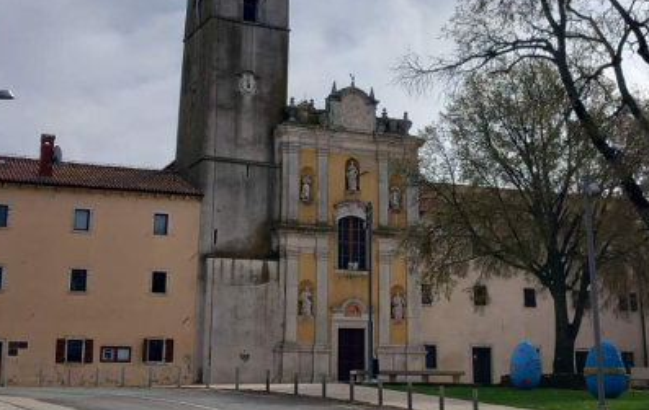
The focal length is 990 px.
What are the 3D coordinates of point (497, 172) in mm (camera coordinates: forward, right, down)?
(35609, 6264, -1181)

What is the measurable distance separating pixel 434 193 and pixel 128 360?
16.2 m

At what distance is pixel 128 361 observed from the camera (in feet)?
146

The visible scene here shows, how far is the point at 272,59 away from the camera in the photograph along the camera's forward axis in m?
49.7

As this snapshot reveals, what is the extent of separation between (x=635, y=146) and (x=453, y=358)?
28.3 m

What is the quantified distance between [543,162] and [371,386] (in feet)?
32.0

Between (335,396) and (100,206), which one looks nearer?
(335,396)

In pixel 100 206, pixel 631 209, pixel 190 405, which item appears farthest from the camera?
pixel 100 206

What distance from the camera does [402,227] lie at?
45895 mm

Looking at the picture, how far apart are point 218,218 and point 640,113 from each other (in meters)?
26.8

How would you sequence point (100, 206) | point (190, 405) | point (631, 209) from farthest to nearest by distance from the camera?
point (100, 206)
point (631, 209)
point (190, 405)

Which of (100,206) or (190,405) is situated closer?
(190,405)

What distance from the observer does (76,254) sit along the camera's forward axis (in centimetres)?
4428

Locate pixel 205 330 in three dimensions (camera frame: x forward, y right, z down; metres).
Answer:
(45.69, -5.33, 5.63)

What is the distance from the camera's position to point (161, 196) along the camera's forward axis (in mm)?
46196

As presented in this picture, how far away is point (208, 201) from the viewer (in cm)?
4705

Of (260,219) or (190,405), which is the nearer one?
(190,405)

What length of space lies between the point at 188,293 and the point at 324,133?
33.5ft

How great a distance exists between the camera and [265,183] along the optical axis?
48.4m

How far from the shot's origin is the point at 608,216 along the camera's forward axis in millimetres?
33790

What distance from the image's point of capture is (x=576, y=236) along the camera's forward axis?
35946mm

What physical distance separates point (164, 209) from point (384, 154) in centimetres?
1163

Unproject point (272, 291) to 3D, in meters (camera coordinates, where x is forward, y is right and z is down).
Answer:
(46.91, -2.40, 4.00)
